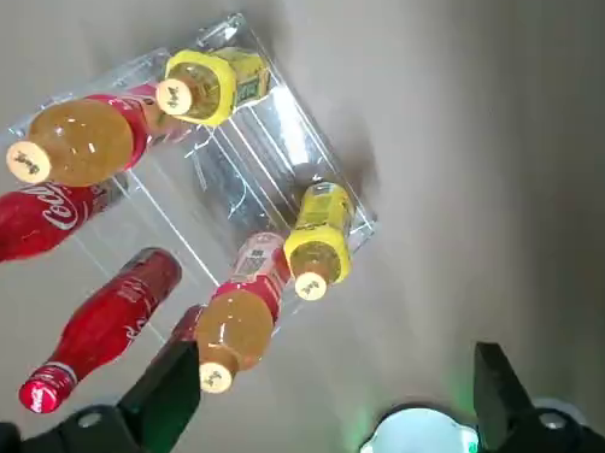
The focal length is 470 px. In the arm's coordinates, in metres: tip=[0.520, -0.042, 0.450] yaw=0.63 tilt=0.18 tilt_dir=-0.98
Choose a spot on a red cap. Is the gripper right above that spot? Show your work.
Red cap: at (51, 383)
Going straight down, the gripper lands at: (366, 130)
Error right in the image ~ -0.210 m
Error up in the image ~ -0.119 m
Image right, in the arm's axes = (cos(yaw), sin(yaw)) = (cos(0.63), sin(0.63)) = (0.808, 0.589)
Image up, in the arm's axes = (-sin(yaw), cos(yaw)) = (-0.589, 0.808)
Move = error right * image right + error up * image up = -0.210 * (0.808, 0.589) + (-0.119) * (-0.589, 0.808) = (-0.100, -0.220) m
Goal = tip + move = (0.520, -0.042) + (-0.100, -0.220) = (0.420, -0.262) m
Length of the move = sqrt((-0.100)**2 + (-0.220)**2) = 0.242 m
Lined up (within 0.02 m)? 0.242 >= 0.02, so no
